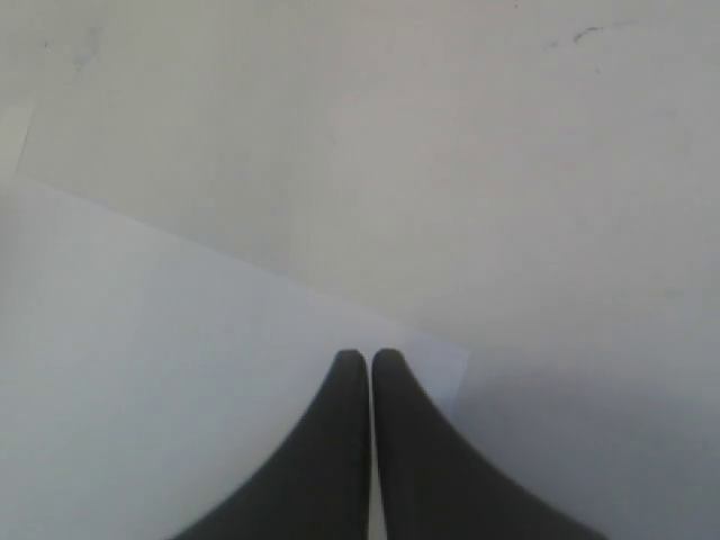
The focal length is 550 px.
In this image, the depth of pixel x=311, y=188 is roughly 16.0 centimetres.
Between pixel x=707, y=305 and pixel x=37, y=336, the one more in the foreground is pixel x=707, y=305.
Of pixel x=698, y=119 and pixel x=27, y=450, the more distant from the viewpoint is pixel x=27, y=450.
The camera depth at pixel x=403, y=298 is 13.7 centimetres.
From where the picture was taken, pixel x=574, y=87 is about 13.4 centimetres away.
